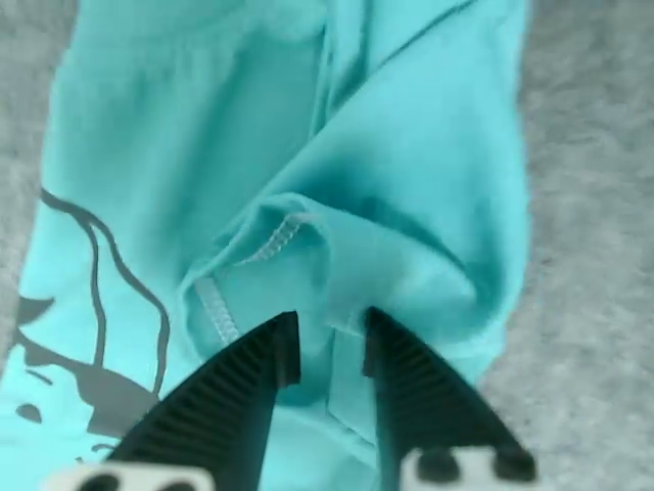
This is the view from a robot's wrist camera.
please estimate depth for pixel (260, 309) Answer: about 129 mm
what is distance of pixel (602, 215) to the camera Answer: about 140 mm
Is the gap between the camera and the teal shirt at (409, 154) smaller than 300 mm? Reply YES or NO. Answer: YES
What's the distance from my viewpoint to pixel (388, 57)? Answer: about 100 mm
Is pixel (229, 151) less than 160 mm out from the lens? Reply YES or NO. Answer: YES
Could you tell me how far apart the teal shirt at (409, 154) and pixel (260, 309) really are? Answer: about 59 mm
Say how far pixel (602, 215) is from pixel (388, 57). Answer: about 86 mm
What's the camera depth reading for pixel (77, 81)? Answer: about 115 mm
